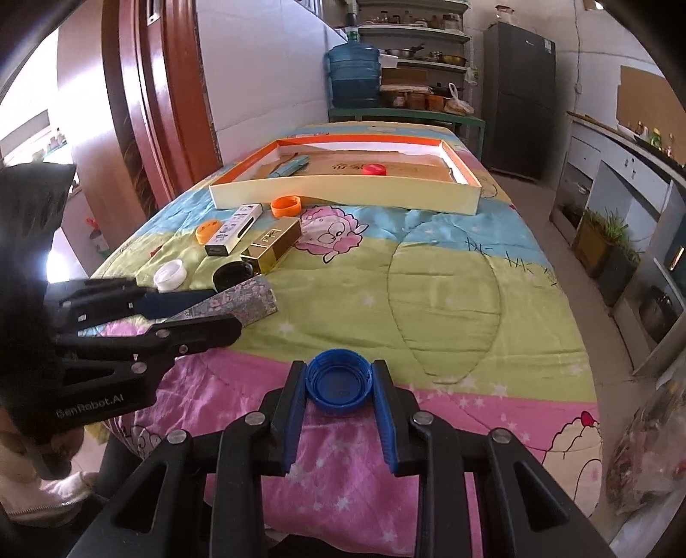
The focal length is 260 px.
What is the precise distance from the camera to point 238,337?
14.5cm

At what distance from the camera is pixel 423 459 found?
2.50 inches

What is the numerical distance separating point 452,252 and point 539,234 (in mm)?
1436

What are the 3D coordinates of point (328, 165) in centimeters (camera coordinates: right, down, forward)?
(-1.9, -19.1, 33.9)

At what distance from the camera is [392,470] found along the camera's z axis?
65 millimetres

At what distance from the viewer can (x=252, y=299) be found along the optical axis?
14.7cm

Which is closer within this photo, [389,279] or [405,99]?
[389,279]

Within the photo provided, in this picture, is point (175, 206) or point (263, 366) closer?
point (263, 366)

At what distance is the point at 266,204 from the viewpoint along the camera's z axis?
0.874 ft

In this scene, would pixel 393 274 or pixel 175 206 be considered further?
pixel 175 206

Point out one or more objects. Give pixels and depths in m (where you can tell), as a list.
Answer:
- blue cap (338, 381): 0.120 m
- shelf jars (451, 22)

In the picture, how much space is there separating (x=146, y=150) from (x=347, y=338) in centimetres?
53.7

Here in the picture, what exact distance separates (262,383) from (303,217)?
172mm

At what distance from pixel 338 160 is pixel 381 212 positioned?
0.179 meters

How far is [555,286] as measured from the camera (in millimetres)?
161

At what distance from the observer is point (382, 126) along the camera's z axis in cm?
64.2

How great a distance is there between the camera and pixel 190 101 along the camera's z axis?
31.1 centimetres

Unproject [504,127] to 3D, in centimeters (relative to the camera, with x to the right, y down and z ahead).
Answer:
(135.6, -143.2, 151.8)
